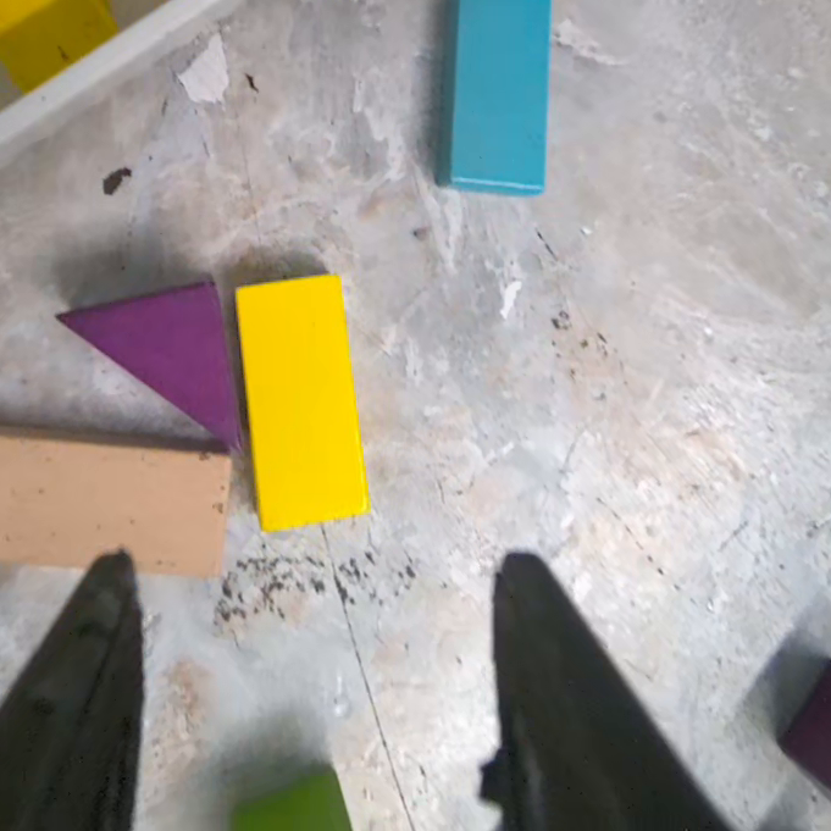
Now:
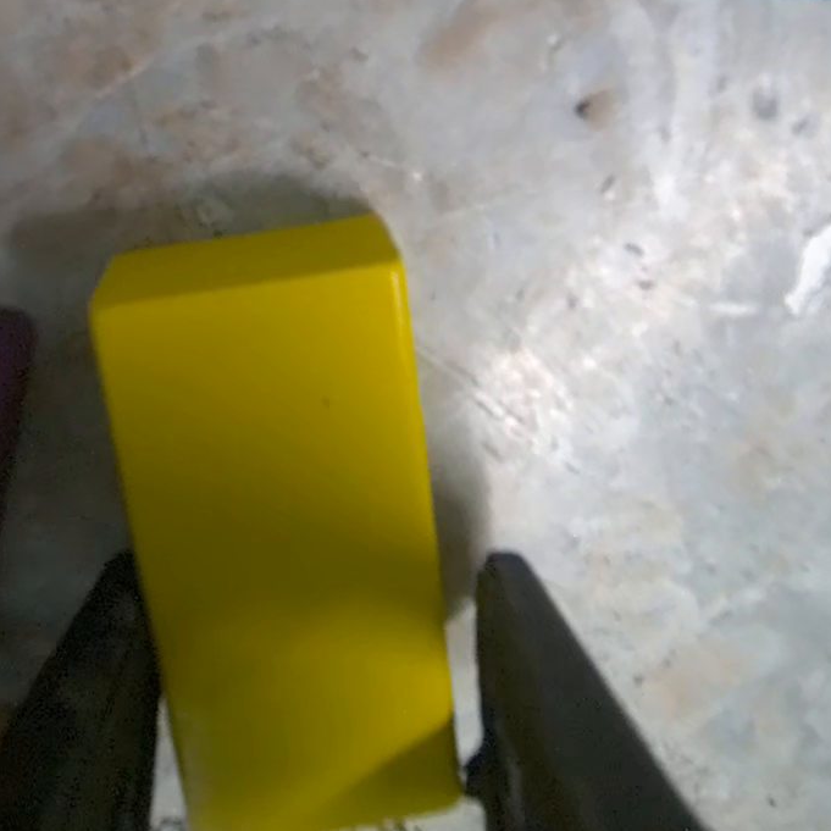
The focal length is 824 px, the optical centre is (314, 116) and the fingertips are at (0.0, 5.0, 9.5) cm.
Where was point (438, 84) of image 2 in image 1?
[363, 223]
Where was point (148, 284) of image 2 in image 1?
[256, 294]
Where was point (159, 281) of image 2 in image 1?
[260, 293]
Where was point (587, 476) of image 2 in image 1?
[429, 387]
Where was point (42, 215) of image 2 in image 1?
[222, 266]
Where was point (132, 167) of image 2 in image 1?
[255, 249]
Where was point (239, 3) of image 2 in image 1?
[295, 192]
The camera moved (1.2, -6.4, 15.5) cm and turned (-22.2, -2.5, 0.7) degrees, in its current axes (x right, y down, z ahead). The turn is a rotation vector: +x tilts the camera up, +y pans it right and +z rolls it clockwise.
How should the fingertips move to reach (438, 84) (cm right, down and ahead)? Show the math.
In image 1: (363, 223)
Lens distortion: small, but non-square pixels can throw off triangulation
Depth ~ 8.9 cm
Right of the camera = (x - centre x) * depth / focal length = (438 - 314) * 8.9 / 824 = 1.3 cm
Down from the camera = (y - centre y) * depth / focal length = (84 - 116) * 8.9 / 824 = -0.3 cm
From the fingertips = (right, down, depth) - fingertips = (1.3, -0.3, 8.9) - (0.0, 5.0, 9.5) = (1.3, -5.3, -0.6) cm
Is that point where the fingertips would close? no
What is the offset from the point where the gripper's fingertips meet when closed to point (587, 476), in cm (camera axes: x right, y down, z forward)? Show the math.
In image 1: (429, 387)
Lens distortion: small
Without the rotation = (429, 387) rotated by (22.2, 2.5, -0.7) degrees = (461, 58)
Shift in y = 58 - 476 = -418 px
Pixels from centre = 58 - 116 = -58 px
Depth = (focal length * move down - pixels from centre * move ahead) / shift = (824 * (-6.4) - (-58) * 15.5) / (-418) = (-5273.6 - (-899)) / (-418) = -4374.6 / (-418) = 10.5 cm
Right of the camera ~ 3.5 cm
Down from the camera ~ 4.3 cm
From the fingertips = (right, down, depth) - fingertips = (3.5, 4.3, 10.5) - (0.0, 5.0, 9.5) = (3.5, -0.7, 1.0) cm
Is that point where the fingertips would close? maybe
